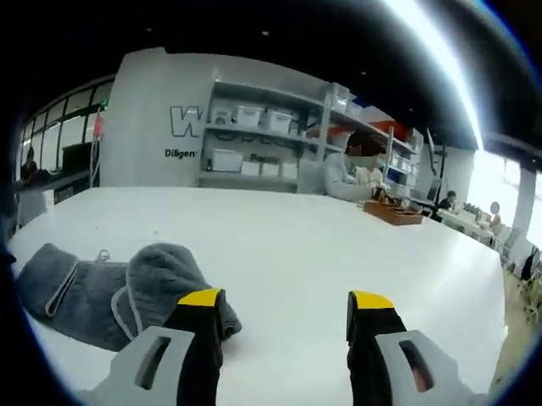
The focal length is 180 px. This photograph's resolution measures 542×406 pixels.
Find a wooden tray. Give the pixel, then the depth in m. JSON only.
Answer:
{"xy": [391, 211], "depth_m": 0.801}

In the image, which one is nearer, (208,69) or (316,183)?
(316,183)

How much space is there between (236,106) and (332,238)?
8.176ft

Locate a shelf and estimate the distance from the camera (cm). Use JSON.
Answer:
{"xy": [262, 139], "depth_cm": 258.2}

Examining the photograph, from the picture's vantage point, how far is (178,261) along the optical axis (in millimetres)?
210

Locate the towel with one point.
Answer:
(102, 292)

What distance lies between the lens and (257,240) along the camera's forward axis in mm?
432

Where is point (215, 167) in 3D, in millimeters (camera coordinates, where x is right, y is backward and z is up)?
(-818, -2102, 550)

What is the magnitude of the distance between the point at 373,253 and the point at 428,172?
5564 mm

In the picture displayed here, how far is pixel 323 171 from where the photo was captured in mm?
1418

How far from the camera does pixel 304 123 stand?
106.15 inches

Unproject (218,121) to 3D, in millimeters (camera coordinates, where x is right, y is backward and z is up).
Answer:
(-701, -1769, 1017)

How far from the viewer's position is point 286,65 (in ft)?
7.503

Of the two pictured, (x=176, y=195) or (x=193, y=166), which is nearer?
(x=176, y=195)

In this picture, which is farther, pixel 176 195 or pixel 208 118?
pixel 208 118

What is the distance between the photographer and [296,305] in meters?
0.237

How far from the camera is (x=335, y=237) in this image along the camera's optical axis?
518 millimetres

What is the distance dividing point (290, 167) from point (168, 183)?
5.894 ft

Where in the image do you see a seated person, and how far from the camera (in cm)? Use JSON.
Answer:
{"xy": [343, 178], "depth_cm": 134.1}

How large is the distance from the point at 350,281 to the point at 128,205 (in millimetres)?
731

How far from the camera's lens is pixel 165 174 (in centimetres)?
217.3
